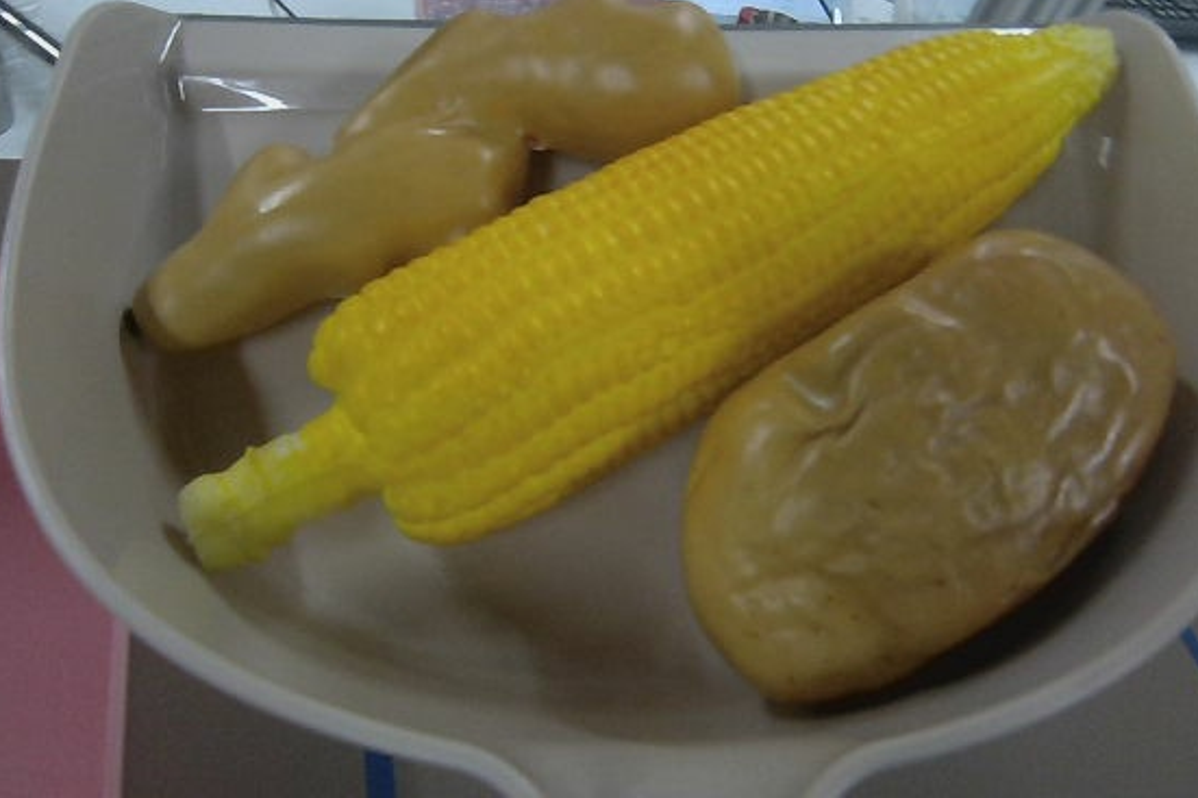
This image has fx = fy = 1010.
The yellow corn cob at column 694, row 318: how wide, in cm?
My estimate is 4.5 centimetres.
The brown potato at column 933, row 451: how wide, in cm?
My estimate is 5.1 centimetres.
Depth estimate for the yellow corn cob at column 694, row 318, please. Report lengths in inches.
Depth: 6.7 inches.
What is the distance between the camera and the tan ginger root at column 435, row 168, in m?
It's roughly 0.198 metres from the lens.
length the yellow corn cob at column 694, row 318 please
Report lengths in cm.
Around 20.4 centimetres, longest side.
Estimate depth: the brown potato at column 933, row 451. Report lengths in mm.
Looks like 153 millimetres.
